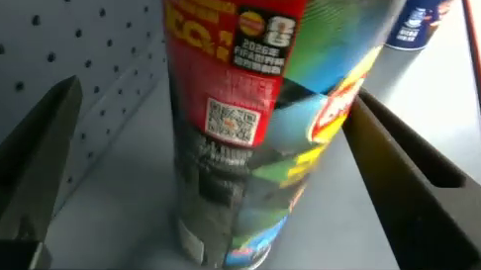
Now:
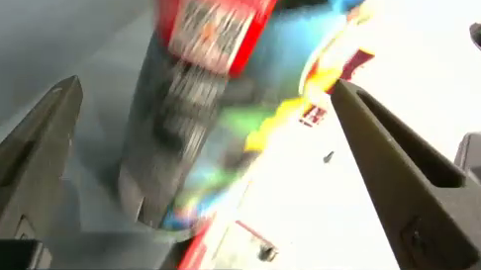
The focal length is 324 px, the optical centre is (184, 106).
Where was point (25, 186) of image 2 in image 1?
on the gripper
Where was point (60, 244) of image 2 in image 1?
out of view
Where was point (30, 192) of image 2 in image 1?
on the gripper
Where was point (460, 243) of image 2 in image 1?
on the gripper
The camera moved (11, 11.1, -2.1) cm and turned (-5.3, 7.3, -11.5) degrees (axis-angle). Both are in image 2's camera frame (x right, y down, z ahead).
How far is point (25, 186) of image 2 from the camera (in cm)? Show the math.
Match in image 1: it moves with the camera, so can't triangulate
Depth by eye ≈ 7.9 cm
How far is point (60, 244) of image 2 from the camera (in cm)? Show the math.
Match in image 1: out of view, so can't triangulate
Depth by eye ≈ 17.8 cm
